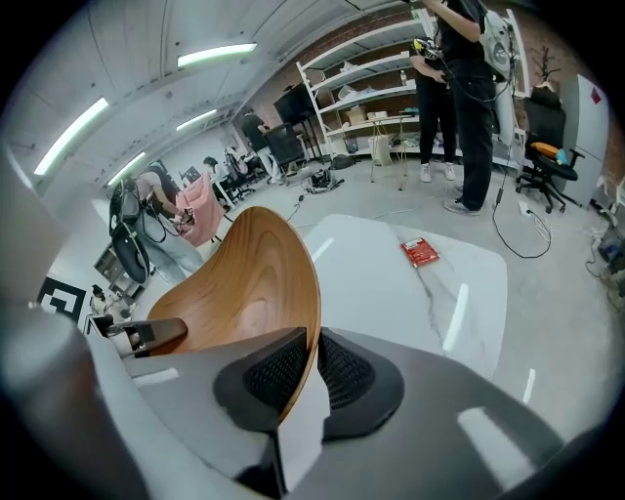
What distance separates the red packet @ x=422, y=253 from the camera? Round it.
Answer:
approx. 10 in
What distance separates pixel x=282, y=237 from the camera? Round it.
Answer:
approx. 7 in
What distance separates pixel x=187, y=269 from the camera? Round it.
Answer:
approx. 44 in
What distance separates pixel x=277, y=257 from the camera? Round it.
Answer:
approx. 7 in
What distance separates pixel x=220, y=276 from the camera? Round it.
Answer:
approx. 8 in
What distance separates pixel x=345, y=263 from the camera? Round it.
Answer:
approx. 13 in
